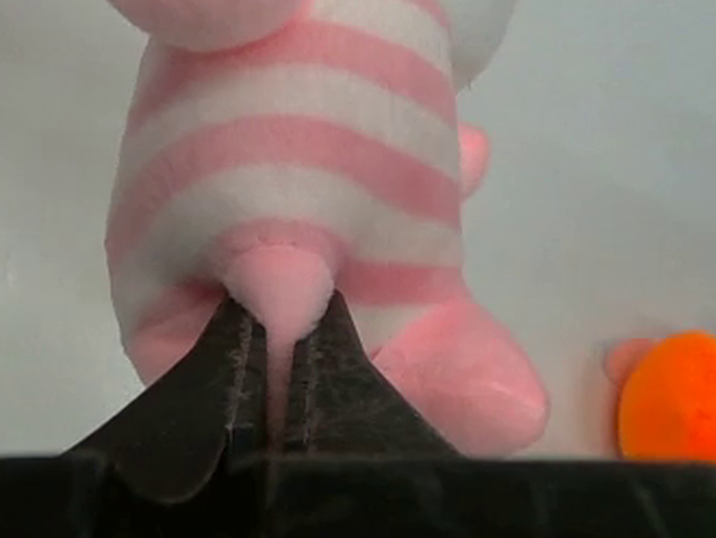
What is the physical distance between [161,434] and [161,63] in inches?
3.07

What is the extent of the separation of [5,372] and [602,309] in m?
0.306

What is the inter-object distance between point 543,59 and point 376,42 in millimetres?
369

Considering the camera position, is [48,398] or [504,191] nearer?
[48,398]

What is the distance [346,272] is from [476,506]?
0.105 meters

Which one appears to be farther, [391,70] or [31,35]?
[31,35]

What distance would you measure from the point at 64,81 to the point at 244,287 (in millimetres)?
271

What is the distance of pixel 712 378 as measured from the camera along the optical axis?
0.413 metres

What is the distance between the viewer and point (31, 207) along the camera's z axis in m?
0.345

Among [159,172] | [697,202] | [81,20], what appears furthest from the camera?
[697,202]

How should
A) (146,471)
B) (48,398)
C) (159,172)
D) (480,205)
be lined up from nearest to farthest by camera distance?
(146,471), (159,172), (48,398), (480,205)

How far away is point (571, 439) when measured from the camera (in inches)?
17.63

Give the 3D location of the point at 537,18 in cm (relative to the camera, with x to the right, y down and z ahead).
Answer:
(10.3, -14.5, 48.6)

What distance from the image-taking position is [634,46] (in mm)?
517

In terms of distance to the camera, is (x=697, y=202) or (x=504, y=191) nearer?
(x=504, y=191)

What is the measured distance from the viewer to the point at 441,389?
152 millimetres

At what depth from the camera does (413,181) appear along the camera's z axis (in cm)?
14.3

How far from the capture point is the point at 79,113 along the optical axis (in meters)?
0.360

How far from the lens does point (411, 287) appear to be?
15.1 centimetres

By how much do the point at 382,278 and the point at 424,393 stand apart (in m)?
0.023

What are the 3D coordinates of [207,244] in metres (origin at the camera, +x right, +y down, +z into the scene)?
(-0.023, -0.004, 0.129)

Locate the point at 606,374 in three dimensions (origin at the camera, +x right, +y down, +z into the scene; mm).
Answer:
(133, 56, 466)

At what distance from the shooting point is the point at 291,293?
0.124 meters
